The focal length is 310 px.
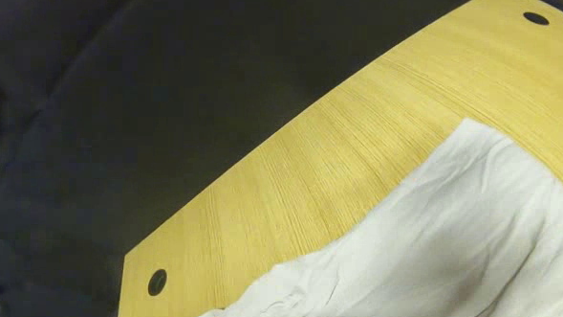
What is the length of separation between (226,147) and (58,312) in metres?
0.54

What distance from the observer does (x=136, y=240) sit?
0.52 metres

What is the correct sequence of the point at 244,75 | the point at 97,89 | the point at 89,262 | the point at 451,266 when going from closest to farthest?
1. the point at 451,266
2. the point at 97,89
3. the point at 244,75
4. the point at 89,262

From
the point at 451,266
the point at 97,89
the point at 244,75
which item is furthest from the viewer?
the point at 244,75

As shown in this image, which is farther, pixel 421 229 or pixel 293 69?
pixel 293 69

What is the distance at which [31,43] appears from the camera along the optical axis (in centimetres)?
23.2

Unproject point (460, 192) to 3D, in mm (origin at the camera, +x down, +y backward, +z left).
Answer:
(20, -223, -151)

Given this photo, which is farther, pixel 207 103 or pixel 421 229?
pixel 207 103

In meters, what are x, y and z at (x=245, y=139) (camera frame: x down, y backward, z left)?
(-0.033, -0.452, 0.053)

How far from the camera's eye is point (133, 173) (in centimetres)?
41.5

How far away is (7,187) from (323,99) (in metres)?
0.51

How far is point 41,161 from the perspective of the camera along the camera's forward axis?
332mm

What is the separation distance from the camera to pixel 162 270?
43.8cm

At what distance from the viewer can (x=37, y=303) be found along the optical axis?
1.368 ft

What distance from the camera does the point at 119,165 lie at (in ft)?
1.30

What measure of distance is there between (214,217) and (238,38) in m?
0.29

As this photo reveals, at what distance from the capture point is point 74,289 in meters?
0.46

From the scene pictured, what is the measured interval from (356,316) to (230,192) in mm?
294

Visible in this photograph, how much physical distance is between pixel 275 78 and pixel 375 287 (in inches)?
12.04

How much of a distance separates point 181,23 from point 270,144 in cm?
23.5

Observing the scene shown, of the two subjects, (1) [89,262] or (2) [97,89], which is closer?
(2) [97,89]

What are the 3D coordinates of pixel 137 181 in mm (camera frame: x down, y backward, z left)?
(34, -427, 219)

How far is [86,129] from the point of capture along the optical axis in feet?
1.10
